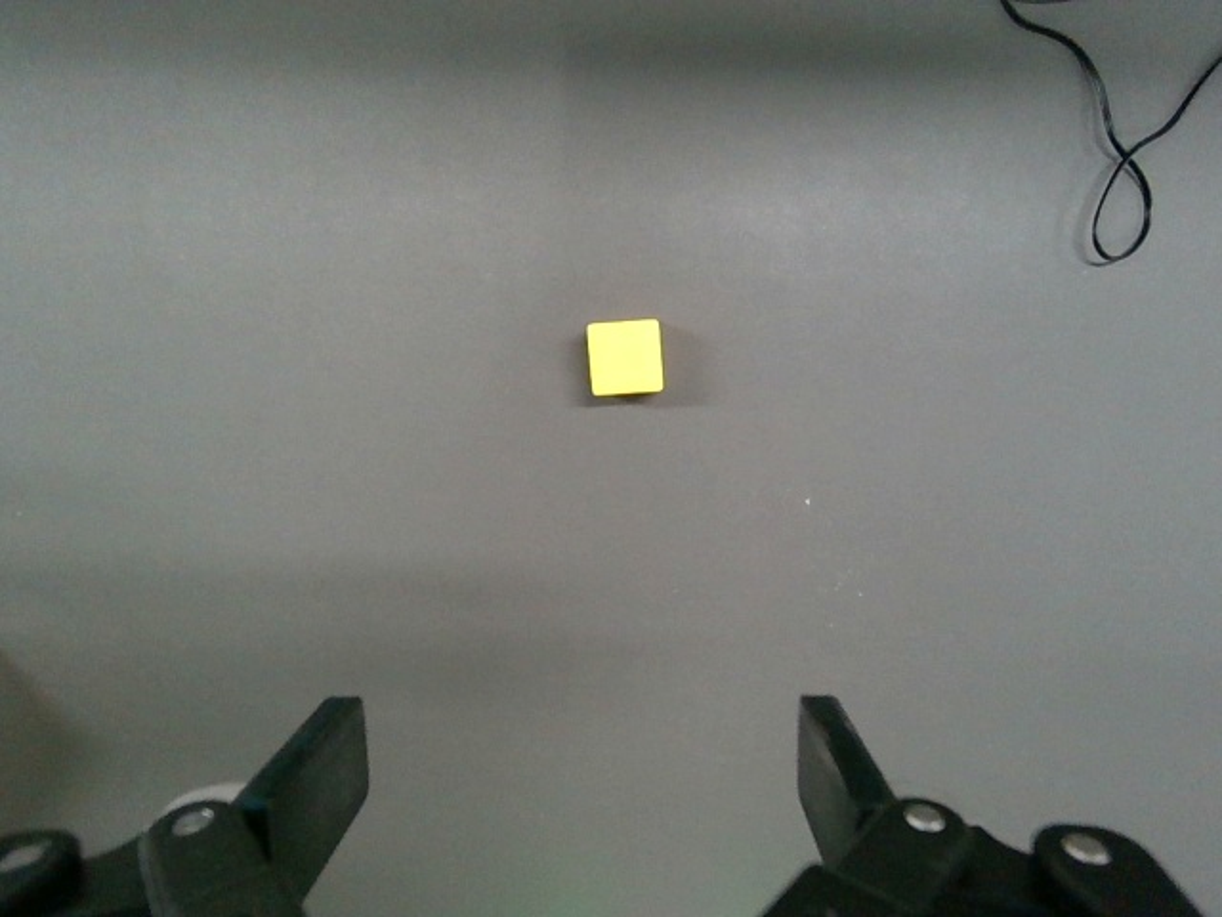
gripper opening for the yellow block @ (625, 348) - 5 centimeters
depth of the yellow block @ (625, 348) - 51 centimeters
